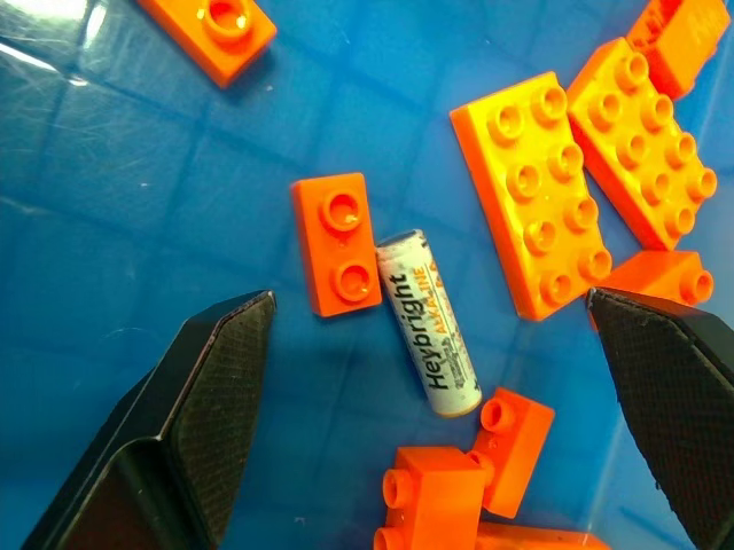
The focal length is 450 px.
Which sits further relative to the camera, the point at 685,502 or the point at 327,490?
the point at 327,490

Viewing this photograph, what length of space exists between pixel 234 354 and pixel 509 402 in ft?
0.298

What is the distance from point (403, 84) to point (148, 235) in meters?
0.076

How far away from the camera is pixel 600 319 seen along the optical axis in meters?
0.100

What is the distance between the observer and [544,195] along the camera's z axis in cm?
12.9

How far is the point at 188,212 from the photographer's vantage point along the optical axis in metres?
0.101

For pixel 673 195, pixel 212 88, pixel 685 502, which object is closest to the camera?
pixel 685 502

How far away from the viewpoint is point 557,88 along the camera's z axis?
0.415 ft

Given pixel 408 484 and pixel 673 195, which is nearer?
pixel 408 484

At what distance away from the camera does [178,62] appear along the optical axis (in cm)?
9.7

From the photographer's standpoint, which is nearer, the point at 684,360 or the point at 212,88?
the point at 684,360

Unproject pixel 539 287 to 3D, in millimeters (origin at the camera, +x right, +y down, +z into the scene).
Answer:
(52, 4, 132)

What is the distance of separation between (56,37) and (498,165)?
0.346ft

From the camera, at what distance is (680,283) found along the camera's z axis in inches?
5.58

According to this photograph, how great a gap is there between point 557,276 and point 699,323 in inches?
2.39

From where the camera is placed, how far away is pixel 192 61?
3.85 inches

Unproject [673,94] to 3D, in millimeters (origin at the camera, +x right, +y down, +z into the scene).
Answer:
(104, -60, 149)

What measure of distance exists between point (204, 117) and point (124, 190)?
2.4 centimetres

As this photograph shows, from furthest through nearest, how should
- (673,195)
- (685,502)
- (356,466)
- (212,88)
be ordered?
(673,195)
(356,466)
(212,88)
(685,502)

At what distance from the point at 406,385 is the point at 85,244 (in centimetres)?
8.7

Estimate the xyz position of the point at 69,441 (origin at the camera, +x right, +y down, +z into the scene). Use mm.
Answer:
(-62, 35, 94)

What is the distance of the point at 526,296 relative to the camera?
0.437ft

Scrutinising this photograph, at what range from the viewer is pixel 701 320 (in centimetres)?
7.4
